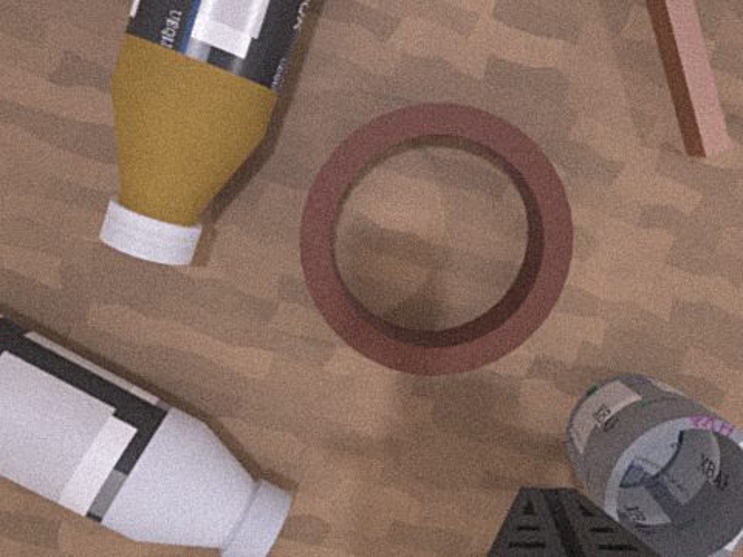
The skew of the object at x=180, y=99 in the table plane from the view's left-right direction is 70°.
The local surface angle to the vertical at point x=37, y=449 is 86°.
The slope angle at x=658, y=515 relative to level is 86°.
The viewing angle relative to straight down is 11°.
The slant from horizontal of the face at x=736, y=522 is 88°.
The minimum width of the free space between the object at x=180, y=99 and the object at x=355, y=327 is 2.1 centimeters.
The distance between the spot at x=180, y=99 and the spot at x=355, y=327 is 9.5 centimeters.
